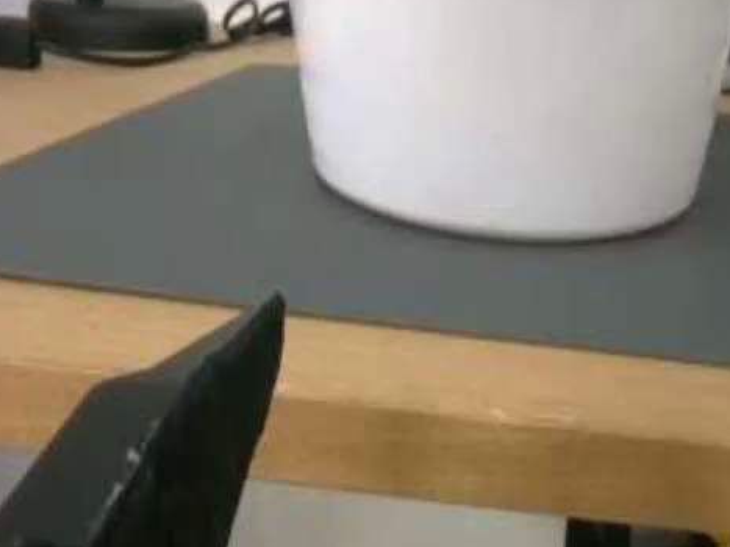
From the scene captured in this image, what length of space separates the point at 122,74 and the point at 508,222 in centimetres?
39.9

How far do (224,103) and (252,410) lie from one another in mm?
417

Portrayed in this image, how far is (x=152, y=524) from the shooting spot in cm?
9.7

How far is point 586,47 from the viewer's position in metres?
0.28

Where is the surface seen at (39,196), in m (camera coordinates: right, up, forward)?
(-0.137, 0.024, 0.361)

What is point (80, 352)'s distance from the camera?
9.83 inches

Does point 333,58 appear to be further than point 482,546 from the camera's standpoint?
No

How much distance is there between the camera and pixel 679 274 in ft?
0.96

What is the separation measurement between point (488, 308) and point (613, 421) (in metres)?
0.07

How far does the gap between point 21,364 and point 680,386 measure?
20.1 cm

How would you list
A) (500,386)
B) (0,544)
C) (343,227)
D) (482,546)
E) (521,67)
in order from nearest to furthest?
1. (0,544)
2. (500,386)
3. (521,67)
4. (343,227)
5. (482,546)

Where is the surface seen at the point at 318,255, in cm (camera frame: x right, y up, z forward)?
(-1.7, 0.5, 30.7)

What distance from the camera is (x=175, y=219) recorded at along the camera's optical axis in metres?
0.34

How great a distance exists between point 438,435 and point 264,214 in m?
0.15

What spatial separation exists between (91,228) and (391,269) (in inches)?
4.86

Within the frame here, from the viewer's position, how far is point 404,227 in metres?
0.33

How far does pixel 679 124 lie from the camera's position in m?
0.31

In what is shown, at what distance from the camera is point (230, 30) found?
2.553 feet

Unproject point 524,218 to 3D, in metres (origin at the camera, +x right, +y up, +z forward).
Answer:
(0.066, 0.018, 0.309)

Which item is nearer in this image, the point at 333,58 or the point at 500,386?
the point at 500,386

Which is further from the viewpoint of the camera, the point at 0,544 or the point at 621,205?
the point at 621,205

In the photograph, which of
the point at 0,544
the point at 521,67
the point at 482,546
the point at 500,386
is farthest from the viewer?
the point at 482,546

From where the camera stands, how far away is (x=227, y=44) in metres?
0.76
